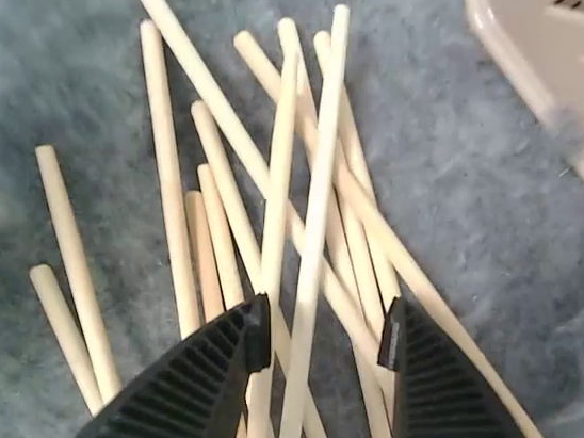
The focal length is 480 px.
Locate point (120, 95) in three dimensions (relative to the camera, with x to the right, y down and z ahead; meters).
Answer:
(-0.054, -0.039, 0.155)

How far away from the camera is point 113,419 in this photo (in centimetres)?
8.4

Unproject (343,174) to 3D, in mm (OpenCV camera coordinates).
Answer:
(16, -14, 151)

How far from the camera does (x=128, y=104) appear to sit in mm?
155

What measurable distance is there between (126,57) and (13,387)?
10.8 centimetres

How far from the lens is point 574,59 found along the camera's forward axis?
0.135m

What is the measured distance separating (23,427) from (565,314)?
6.78 inches

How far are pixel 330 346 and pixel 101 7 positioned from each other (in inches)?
5.13

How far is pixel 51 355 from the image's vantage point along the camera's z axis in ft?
0.486

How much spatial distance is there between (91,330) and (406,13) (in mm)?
140

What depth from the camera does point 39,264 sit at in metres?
0.150

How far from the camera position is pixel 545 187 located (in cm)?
15.7

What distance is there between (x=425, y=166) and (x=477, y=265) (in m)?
0.036

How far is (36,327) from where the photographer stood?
14.9 cm

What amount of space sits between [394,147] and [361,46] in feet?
0.114

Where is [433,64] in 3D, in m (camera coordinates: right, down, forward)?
(0.046, -0.050, 0.159)

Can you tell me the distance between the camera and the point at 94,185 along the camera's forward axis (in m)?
0.153

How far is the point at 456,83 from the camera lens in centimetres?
15.9
